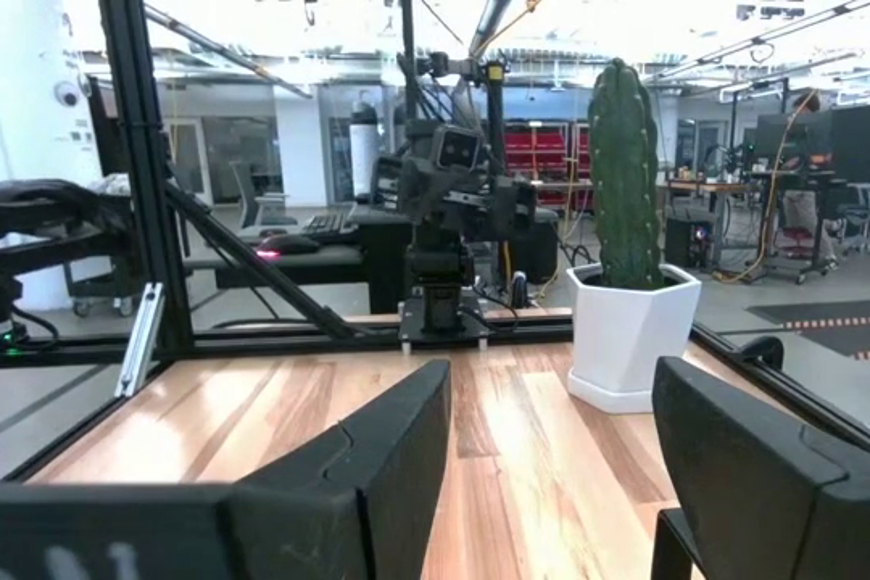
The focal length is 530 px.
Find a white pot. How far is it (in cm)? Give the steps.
Location: (633, 323)
Opposite edges: (574, 338), (687, 338)
Size in pixels = 687 − 574 = 113 px
True size ≈ 12.9 cm
Distance = focal length × true size / size in pixels = 530 × 12.9 / 113 = 60.5 cm
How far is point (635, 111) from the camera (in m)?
0.519
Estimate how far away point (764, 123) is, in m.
4.644
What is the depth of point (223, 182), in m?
4.207
